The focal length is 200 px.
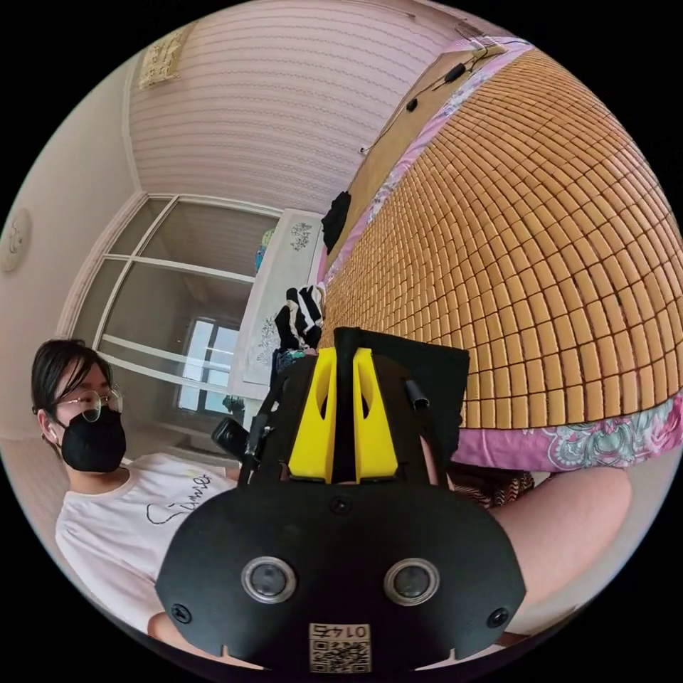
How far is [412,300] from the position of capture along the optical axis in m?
0.421

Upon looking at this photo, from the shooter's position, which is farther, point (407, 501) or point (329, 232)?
point (329, 232)

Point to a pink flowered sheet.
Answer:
[591,442]

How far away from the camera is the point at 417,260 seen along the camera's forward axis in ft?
1.395

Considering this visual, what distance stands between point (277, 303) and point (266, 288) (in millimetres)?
161

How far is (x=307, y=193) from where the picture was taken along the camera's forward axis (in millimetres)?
1514

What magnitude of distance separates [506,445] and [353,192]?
65.46 inches

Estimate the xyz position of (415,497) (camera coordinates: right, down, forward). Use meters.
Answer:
(0.020, 0.042, 0.044)

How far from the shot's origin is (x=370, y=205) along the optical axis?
2.707 feet

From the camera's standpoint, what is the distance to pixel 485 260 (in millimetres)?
246

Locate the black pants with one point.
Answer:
[435, 383]

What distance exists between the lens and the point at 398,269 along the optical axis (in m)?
0.503

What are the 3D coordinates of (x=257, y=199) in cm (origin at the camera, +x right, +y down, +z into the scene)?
(-84.1, -144.7, 152.1)

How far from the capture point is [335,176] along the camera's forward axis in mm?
1358

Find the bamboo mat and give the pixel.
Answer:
(540, 234)

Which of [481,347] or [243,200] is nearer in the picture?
[481,347]

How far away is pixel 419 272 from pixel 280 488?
0.463m

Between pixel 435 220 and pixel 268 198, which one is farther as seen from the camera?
pixel 268 198

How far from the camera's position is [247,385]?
49.15 inches

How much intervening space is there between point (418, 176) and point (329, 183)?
1391mm

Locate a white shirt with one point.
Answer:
(121, 526)
